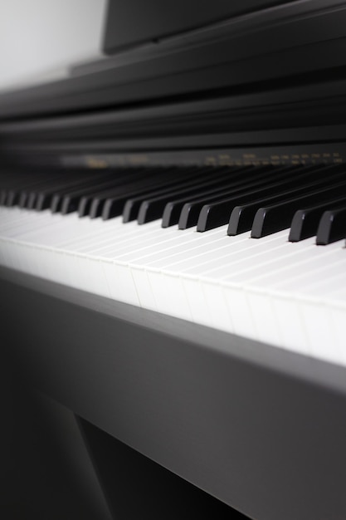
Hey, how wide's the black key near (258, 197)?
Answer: 0.8 centimetres
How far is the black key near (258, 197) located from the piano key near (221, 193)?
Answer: 3.0 centimetres
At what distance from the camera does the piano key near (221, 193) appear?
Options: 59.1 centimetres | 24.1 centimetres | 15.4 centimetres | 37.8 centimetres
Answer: 59.1 centimetres
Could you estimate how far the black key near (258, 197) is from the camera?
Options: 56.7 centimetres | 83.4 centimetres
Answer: 56.7 centimetres
